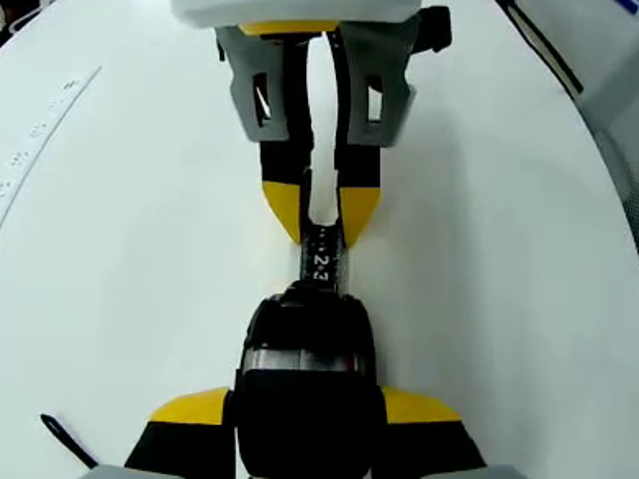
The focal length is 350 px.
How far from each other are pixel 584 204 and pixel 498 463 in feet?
0.685

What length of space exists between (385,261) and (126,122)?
0.861 feet

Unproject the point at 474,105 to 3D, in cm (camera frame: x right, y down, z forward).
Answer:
(14.2, -12.1, 27.5)

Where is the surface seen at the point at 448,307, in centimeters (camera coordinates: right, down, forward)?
(7.4, 3.9, 18.6)

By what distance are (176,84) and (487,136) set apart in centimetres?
29.6

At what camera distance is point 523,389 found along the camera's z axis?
15.9 centimetres

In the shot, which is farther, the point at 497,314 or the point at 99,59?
the point at 99,59

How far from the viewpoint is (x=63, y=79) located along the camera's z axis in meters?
0.342

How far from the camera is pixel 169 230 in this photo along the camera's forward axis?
21.5 centimetres

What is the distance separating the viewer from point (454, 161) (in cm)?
24.0

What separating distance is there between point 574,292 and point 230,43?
25.2 cm

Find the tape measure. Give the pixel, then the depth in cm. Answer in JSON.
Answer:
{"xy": [305, 384], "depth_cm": 8.7}

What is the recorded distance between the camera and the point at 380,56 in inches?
5.04

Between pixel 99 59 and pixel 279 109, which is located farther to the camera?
pixel 99 59

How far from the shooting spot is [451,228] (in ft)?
0.695

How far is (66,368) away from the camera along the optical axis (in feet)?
0.544

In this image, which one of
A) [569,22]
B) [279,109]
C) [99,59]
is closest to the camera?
[279,109]

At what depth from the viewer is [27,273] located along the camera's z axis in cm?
19.9

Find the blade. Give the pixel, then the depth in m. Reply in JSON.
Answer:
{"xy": [321, 264], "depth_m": 0.190}
